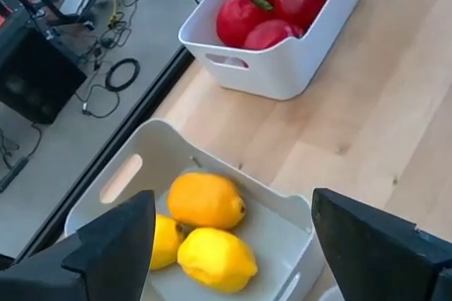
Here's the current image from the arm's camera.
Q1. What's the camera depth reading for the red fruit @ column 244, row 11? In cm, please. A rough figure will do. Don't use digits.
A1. thirty-six centimetres

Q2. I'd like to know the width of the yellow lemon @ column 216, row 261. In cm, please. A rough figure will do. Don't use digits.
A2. six centimetres

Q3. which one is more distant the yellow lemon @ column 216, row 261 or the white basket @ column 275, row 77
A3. the white basket

